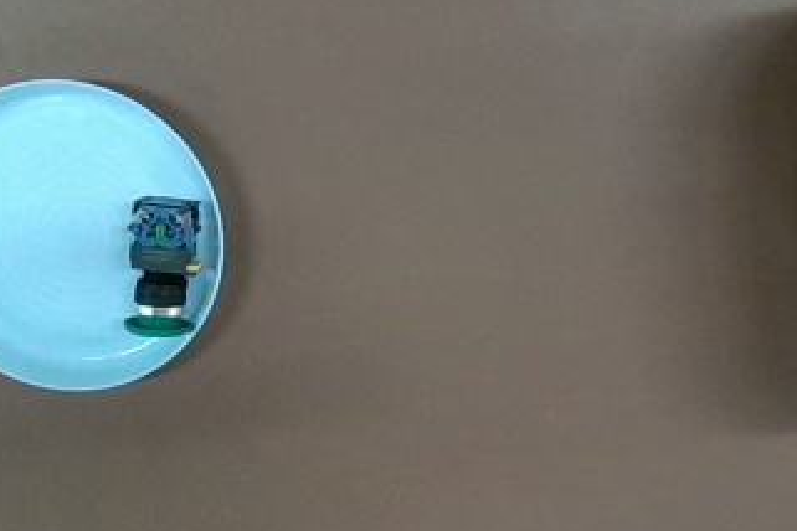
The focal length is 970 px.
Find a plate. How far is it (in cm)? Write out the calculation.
Location: (26, 189)
Endpoints: (64, 80), (64, 388)
Span in the image = 388 − 80 = 308 px
Physical span ≈ 18.3 cm
Distance = focal length × physical span / span in the image = 970 × 18.3 / 308 = 57.6 cm
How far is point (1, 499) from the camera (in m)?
0.608
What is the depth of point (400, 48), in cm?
55.0
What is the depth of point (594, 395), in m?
0.591
